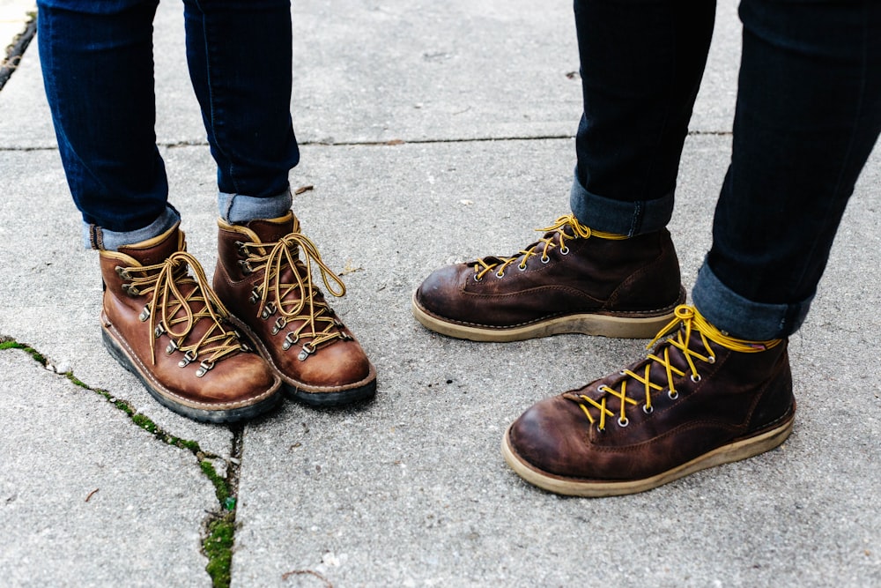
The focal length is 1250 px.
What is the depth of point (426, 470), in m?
1.242
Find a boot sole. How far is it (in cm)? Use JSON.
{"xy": [652, 480], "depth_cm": 121.4}
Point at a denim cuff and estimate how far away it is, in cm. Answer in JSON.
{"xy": [744, 310], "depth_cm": 114.3}
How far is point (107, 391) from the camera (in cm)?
135.1
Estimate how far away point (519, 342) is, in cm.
143.3
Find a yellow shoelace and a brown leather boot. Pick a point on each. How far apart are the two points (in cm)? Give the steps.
Yellow shoelace: at (664, 359), depth ≈ 122.8 cm
Brown leather boot: at (658, 414), depth ≈ 121.4 cm
Offset in the image plane ≈ 5.4 cm
Depth offset = 122.8 - 121.4 = 1.4 cm
Total distance = sqrt(offset in the image plane^2 + depth offset^2) = sqrt(5.4^2 + 1.4^2) = 5.6 cm
